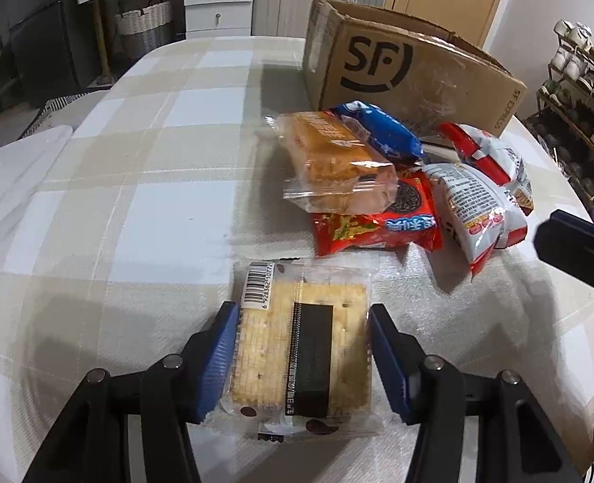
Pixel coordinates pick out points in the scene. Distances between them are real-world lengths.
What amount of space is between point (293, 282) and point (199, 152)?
15.2cm

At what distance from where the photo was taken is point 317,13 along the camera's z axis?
0.221 meters

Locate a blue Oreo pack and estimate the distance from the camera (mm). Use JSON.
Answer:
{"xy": [379, 129], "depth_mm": 179}

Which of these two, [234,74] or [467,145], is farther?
[234,74]

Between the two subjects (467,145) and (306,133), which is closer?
(306,133)

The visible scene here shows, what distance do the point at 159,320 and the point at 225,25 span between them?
1.746 metres

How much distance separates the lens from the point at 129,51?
119.0cm

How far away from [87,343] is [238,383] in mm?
99

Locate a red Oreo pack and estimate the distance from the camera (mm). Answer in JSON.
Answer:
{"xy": [379, 221], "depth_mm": 144}

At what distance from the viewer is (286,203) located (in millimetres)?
188

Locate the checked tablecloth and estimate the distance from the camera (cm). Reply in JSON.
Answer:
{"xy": [132, 180], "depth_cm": 19.1}

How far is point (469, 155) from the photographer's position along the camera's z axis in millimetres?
193

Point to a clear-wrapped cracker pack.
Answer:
(300, 346)

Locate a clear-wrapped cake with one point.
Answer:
(334, 158)

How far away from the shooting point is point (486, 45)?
177.0 centimetres

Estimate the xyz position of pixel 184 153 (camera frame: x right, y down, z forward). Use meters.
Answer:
(-0.097, -0.075, 0.214)

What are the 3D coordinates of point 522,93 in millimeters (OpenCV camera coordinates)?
(236, -156, 184)

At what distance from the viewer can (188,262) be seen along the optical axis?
155 millimetres

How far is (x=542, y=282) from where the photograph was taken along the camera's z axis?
0.163 m

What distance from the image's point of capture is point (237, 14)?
1.169m

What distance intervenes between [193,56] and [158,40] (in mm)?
1447
